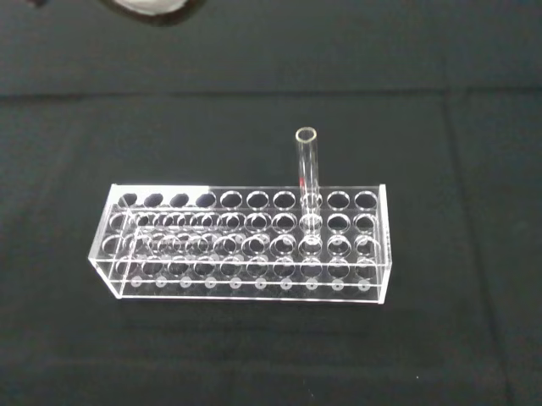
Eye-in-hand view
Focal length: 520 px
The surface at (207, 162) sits 59 cm from the camera.
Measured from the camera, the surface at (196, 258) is 49 cm away.
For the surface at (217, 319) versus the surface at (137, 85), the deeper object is the surface at (137, 85).
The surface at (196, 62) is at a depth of 70 cm.
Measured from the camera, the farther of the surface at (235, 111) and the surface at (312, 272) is the surface at (235, 111).
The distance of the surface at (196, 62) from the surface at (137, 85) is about 9 cm.
